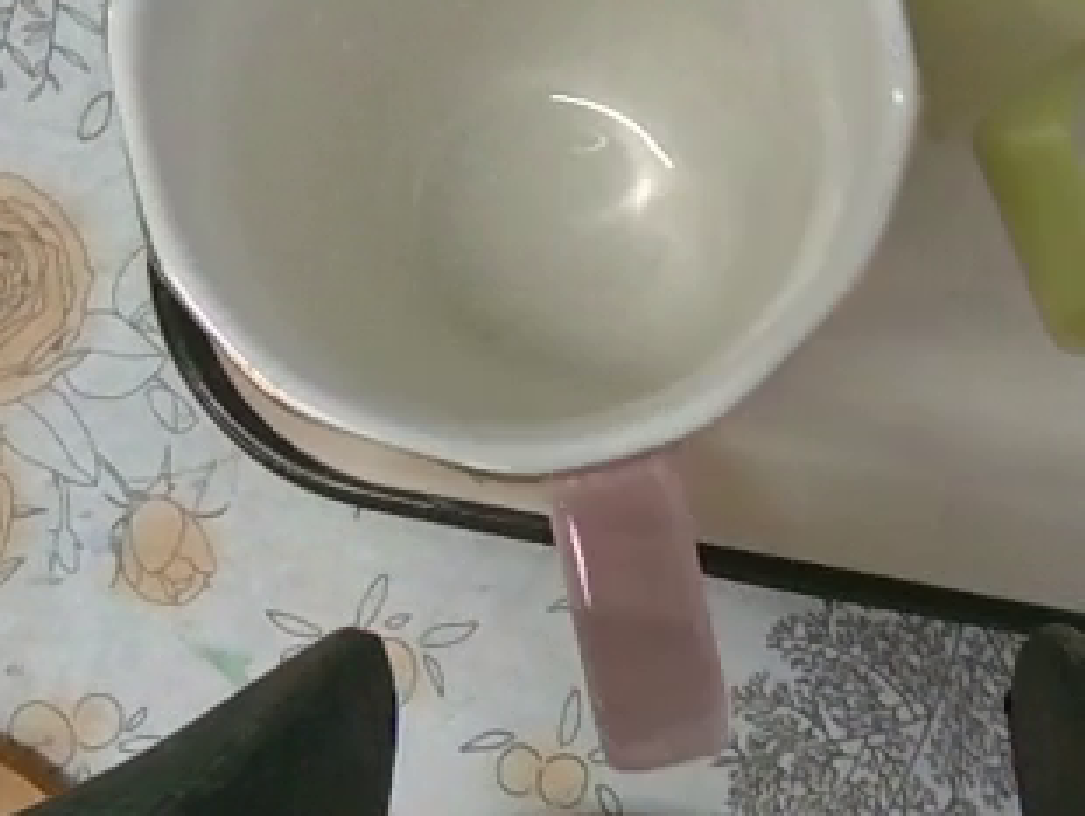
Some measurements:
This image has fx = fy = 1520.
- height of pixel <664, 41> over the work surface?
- Approximately 8.4 cm
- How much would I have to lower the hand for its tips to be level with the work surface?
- Approximately 12.3 cm
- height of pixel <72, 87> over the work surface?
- Approximately 0.0 cm
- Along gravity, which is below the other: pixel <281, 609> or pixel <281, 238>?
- Pixel <281, 609>
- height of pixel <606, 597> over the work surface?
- Approximately 10.4 cm
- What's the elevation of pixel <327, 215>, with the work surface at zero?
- Approximately 10.1 cm
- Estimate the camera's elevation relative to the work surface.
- Approximately 27.2 cm
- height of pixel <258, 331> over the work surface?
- Approximately 11.8 cm
